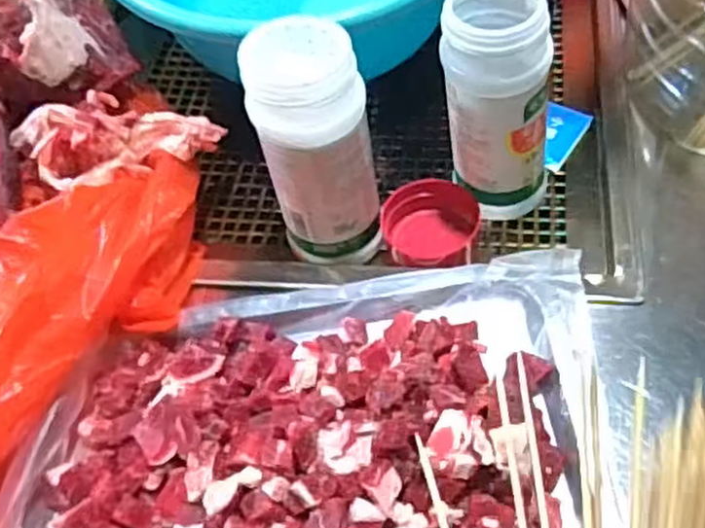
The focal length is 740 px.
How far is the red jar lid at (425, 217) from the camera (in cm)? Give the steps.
Endpoints: (380, 222), (481, 222)
Actual size ≈ 6.8 cm
Apparent size = 481 - 380 = 101 px
Depth = focal length · actual size / apparent size = 740 · 6.8 / 101 = 49.8 cm
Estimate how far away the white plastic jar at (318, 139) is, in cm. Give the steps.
Endpoints: (293, 15), (335, 264)
Actual size ≈ 15.1 cm
Apparent size = √((335 - 293)² + (264 - 15)²) = 253 px
Depth = focal length · actual size / apparent size = 740 · 15.1 / 253 = 44.2 cm
